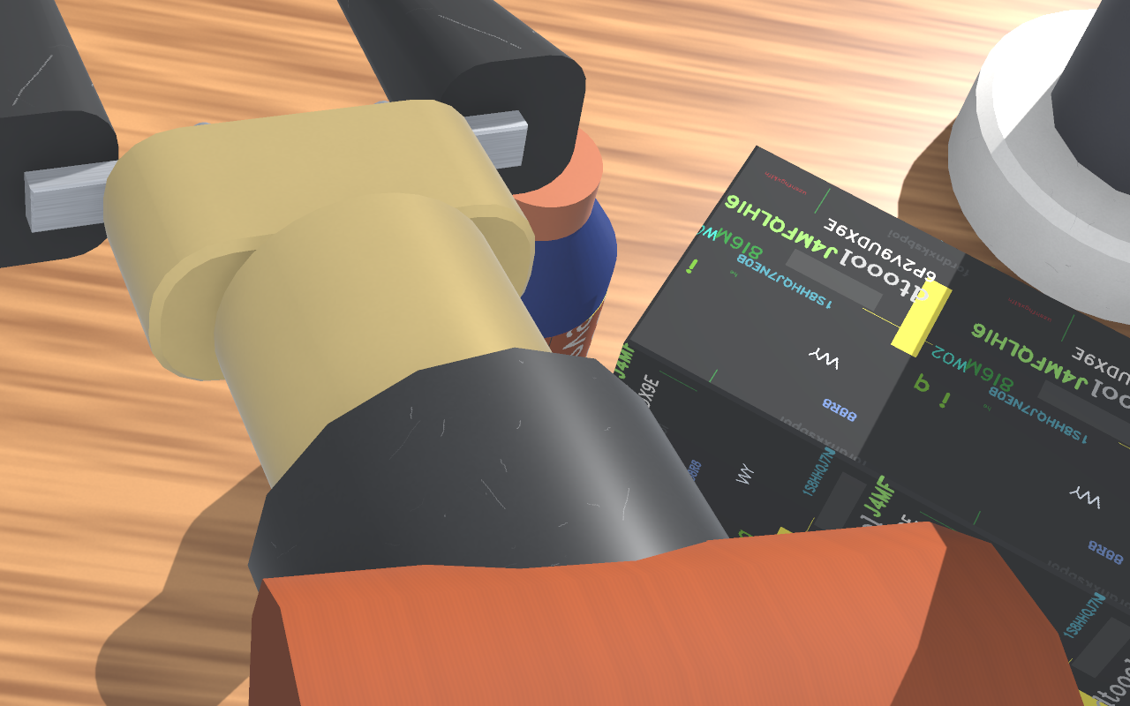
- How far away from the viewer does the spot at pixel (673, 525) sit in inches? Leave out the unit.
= 10.9
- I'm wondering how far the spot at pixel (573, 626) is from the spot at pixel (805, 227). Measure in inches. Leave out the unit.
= 7.7
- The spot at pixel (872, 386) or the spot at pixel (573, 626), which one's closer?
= spot at pixel (573, 626)
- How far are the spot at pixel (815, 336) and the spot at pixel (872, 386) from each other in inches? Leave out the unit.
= 0.6
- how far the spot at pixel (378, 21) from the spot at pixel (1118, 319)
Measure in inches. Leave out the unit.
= 11.9
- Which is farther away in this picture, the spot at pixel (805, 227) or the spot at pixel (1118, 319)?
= spot at pixel (1118, 319)
